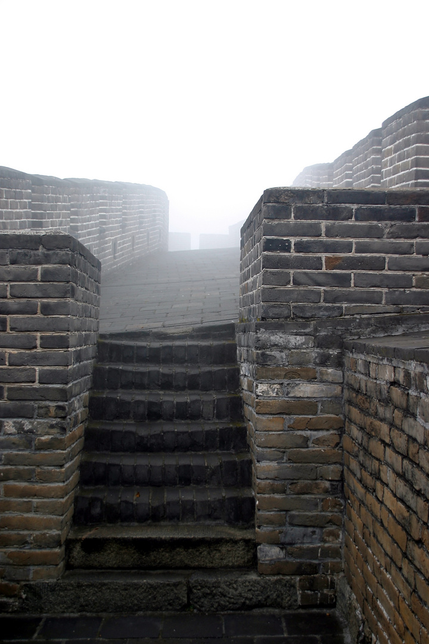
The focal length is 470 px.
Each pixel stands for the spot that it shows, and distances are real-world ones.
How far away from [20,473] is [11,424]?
11.6 inches

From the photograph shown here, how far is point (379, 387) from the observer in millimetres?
2186

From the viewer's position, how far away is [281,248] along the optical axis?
2.76 metres

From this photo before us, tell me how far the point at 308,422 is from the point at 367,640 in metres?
1.09

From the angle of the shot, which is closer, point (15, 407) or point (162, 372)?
point (15, 407)

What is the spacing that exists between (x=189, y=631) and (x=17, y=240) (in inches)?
95.4

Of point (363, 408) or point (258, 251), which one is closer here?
point (363, 408)

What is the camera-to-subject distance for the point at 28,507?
2.78 m

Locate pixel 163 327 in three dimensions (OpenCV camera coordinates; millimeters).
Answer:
(-473, 47, 4375)

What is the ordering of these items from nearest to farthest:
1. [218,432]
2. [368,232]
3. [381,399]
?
[381,399]
[368,232]
[218,432]

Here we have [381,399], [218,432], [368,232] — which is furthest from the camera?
[218,432]

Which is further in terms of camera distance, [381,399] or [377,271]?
[377,271]

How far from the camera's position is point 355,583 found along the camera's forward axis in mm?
2508

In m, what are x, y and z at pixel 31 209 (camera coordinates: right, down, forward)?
(-2.61, -1.61, 6.71)

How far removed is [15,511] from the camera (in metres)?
2.78

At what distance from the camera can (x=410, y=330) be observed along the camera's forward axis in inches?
108

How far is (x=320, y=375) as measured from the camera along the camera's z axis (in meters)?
2.77

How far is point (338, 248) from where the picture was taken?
9.04 ft

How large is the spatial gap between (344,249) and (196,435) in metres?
1.62

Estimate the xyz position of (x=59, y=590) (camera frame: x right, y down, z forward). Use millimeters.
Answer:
(-900, 1556, 2732)

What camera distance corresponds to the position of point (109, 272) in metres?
8.91

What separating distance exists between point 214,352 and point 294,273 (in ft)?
4.19

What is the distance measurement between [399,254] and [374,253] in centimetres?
14
